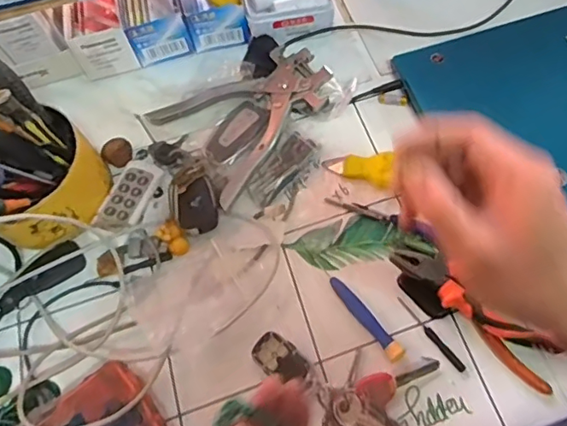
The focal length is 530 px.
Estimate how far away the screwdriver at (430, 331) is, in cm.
45.0
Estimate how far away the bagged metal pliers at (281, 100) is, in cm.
55.3
